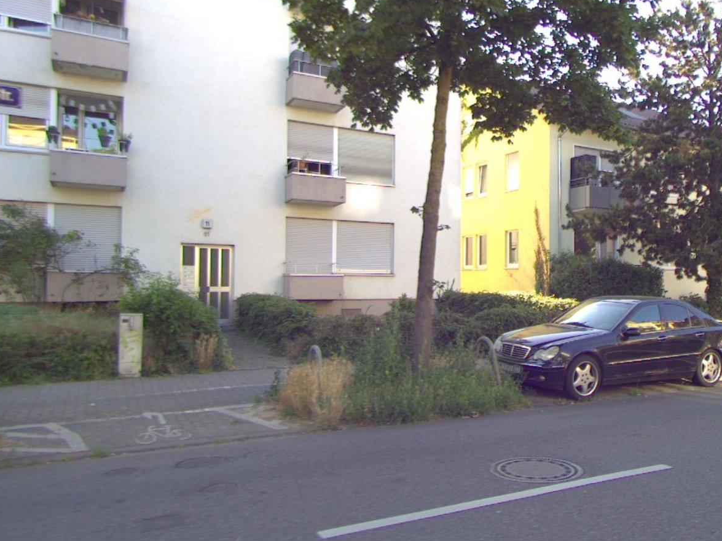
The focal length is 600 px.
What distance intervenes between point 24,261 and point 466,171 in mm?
18164

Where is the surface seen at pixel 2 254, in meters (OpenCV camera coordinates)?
(-8.50, -0.38, 16.01)

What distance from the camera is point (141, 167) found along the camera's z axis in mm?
17203

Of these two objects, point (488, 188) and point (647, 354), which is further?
point (488, 188)

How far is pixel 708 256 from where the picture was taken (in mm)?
15528

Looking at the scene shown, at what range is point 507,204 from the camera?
24.7 metres

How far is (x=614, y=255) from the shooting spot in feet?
78.1

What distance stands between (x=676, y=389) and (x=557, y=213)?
14825 mm

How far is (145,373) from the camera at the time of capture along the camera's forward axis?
392 inches

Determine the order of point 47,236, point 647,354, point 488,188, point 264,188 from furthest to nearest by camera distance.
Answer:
point 488,188 > point 264,188 > point 47,236 > point 647,354

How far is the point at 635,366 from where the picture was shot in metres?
8.56

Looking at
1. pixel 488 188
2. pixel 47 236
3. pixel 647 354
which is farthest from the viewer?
pixel 488 188

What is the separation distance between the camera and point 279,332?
12.6 meters

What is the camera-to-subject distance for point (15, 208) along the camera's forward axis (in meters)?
15.3

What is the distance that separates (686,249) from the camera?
1745 cm

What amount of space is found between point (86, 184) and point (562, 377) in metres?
13.5

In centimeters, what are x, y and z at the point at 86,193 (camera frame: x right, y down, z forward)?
(-693, -190, 1675)

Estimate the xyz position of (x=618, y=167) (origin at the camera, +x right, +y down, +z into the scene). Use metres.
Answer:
(8.88, -3.42, 19.85)

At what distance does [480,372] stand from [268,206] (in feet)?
38.2

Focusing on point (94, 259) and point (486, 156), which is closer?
point (94, 259)

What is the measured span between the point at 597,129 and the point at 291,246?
1154 centimetres

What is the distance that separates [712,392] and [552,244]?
14.8 meters

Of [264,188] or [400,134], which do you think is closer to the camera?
[264,188]
